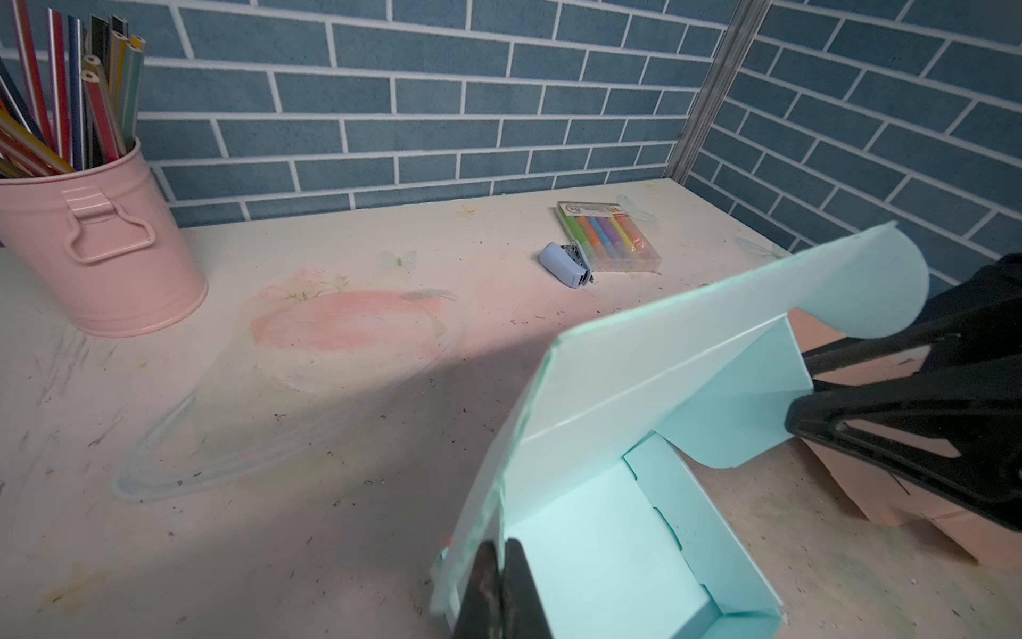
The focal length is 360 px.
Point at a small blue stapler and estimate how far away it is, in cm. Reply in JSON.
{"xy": [562, 260], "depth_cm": 41.6}
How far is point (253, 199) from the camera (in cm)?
44.0
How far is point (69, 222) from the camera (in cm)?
22.6
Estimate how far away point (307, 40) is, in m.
0.37
